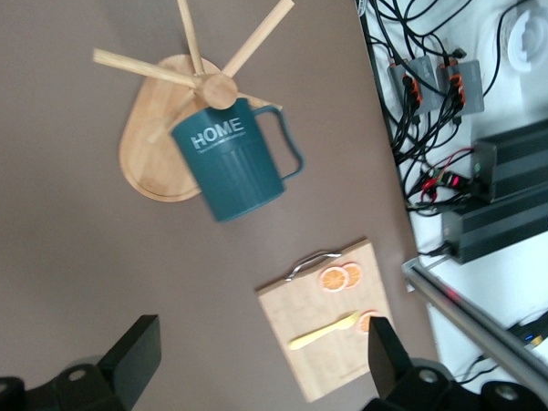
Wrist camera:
To center the cup on the gripper's axis, what sideways and vertical motion is required? (Unit: inches)
left: 1.8 inches / up: 3.9 inches

I need to know whether the wooden mug tree is less than 17 inches from the hand's fingertips. Reply YES or NO.
YES

